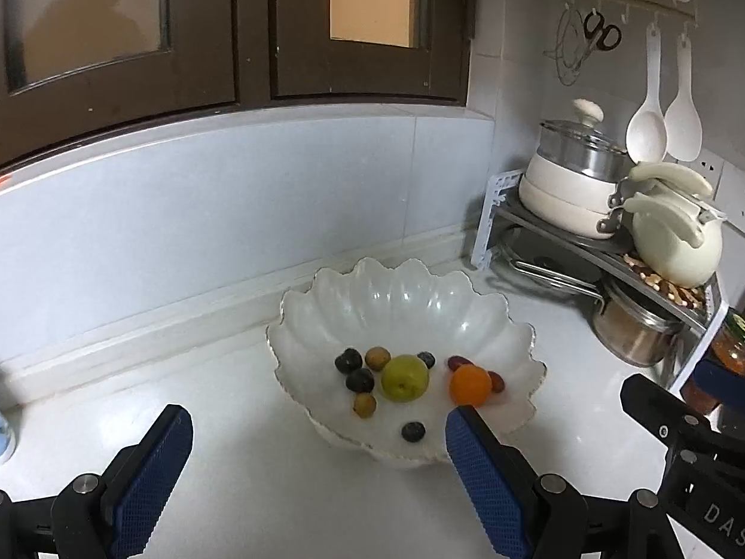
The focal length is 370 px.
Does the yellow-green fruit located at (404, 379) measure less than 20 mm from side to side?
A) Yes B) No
B)
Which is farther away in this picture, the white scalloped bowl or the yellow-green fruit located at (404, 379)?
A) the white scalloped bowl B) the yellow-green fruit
A)
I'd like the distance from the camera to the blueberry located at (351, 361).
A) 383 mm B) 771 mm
A)
